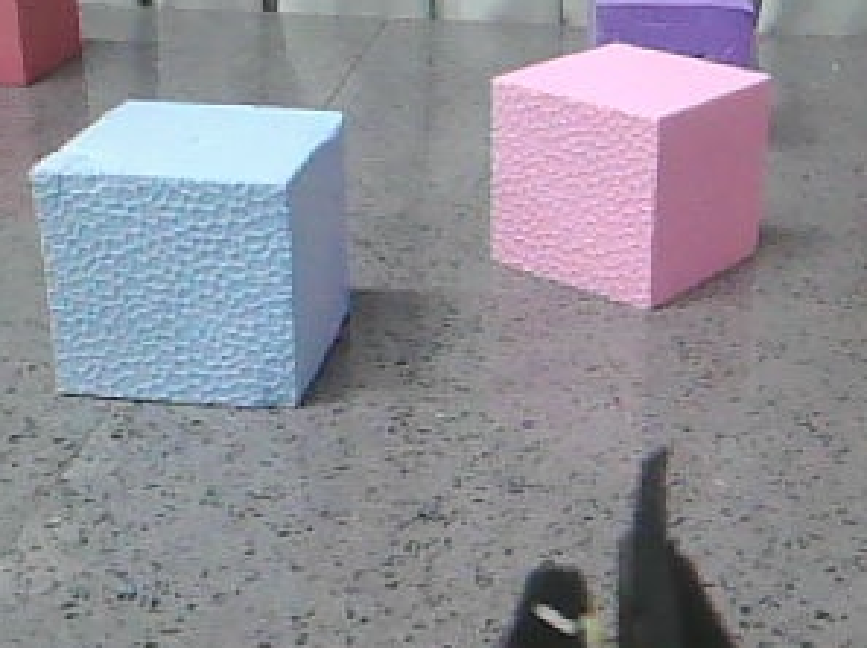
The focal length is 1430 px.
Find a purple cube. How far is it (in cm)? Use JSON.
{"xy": [690, 16], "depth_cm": 53.6}
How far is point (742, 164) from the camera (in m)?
0.439
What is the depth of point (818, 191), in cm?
52.4
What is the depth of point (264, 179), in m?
0.336
